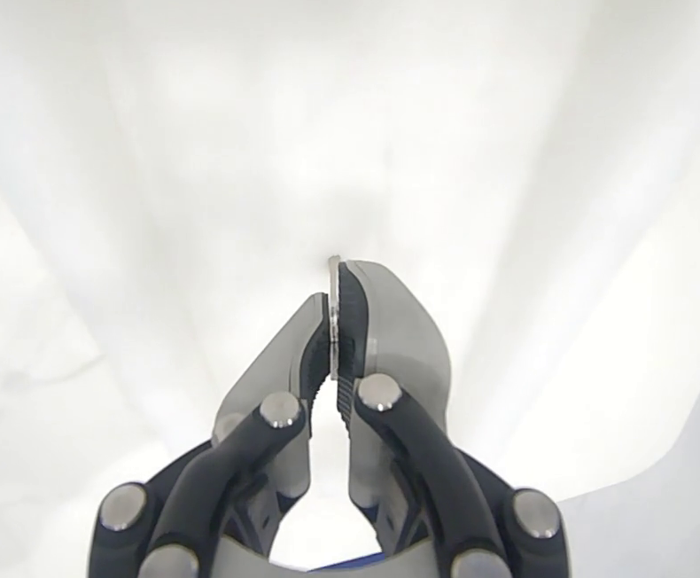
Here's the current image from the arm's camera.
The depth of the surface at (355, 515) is 32 centimeters.
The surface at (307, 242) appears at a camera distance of 19 centimeters.
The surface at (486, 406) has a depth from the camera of 28 centimeters.
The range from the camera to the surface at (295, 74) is 16 centimeters.
